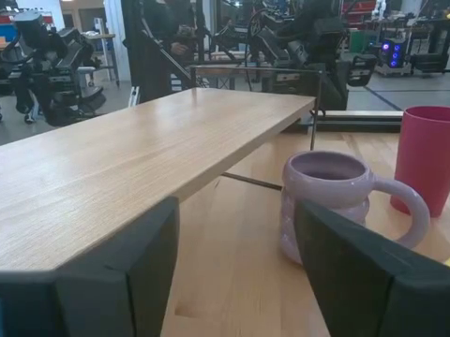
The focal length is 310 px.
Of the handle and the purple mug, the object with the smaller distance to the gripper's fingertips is the purple mug.
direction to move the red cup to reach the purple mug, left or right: left
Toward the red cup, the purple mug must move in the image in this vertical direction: up.
